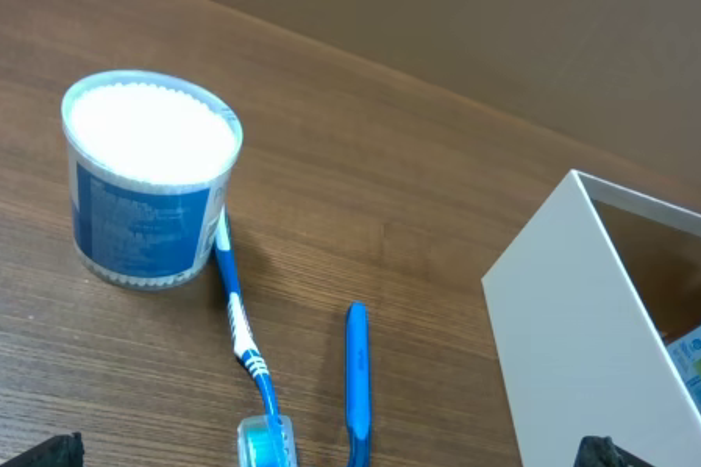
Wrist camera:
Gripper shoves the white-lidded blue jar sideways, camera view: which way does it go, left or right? Left
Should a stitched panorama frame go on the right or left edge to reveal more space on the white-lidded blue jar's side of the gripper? Left
